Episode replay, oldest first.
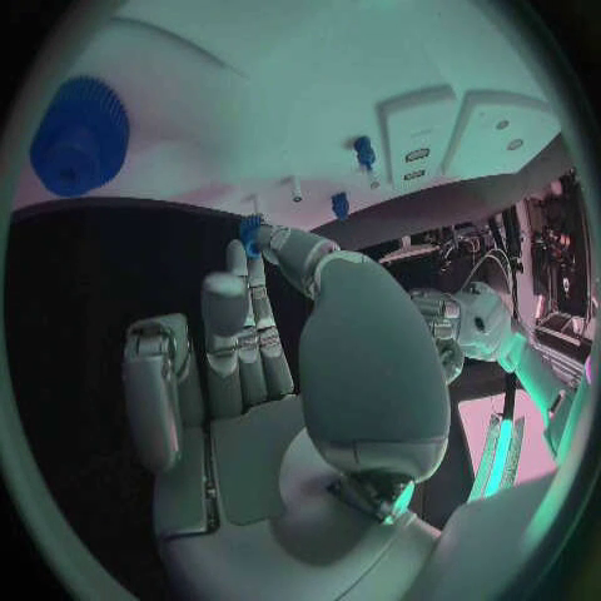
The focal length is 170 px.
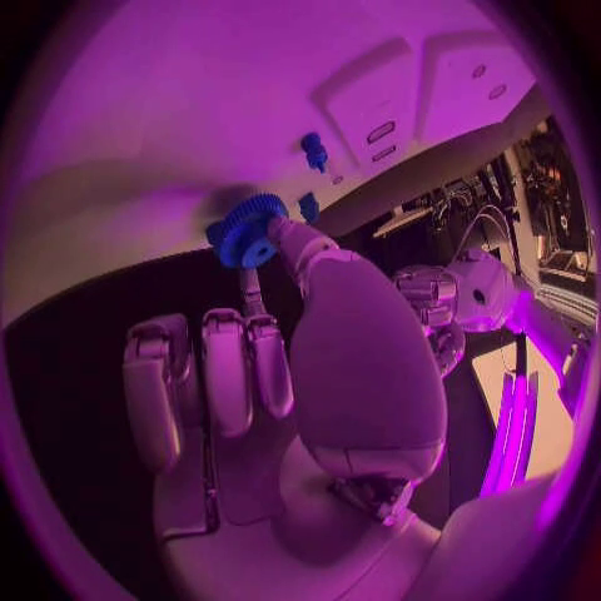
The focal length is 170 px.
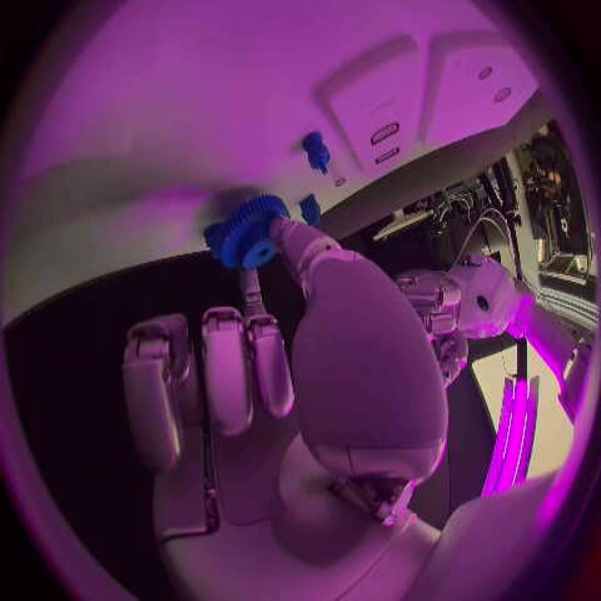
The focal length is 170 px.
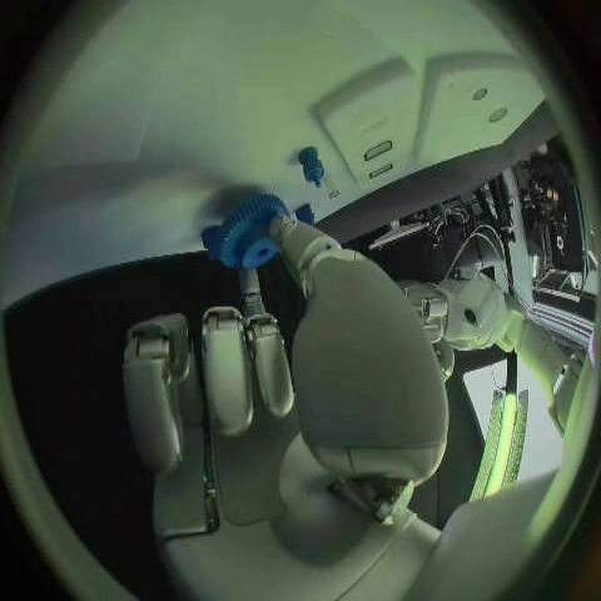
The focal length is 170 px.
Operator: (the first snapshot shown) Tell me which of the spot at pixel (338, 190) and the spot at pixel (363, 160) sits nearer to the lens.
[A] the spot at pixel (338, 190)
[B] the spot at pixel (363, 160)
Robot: [B]
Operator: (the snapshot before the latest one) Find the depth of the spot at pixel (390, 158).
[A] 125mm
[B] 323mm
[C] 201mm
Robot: [A]
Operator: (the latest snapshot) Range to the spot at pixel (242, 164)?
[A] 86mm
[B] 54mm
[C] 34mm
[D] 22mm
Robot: [A]
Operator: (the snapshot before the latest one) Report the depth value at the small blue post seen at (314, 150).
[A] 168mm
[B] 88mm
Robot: [B]
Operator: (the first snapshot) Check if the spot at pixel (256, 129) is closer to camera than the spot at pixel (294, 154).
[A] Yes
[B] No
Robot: [A]
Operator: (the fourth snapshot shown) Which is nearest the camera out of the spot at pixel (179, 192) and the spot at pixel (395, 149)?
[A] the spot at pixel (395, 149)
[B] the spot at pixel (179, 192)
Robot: [B]
